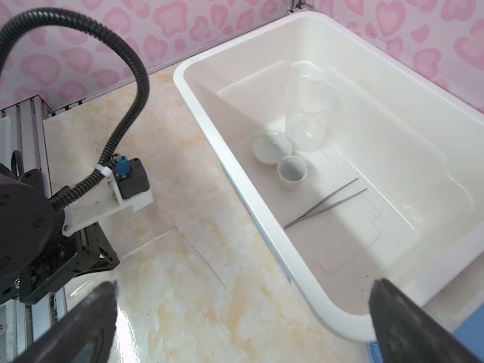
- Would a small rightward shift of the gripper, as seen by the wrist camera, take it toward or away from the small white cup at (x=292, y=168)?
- toward
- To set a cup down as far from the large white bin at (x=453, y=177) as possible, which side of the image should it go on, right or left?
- left
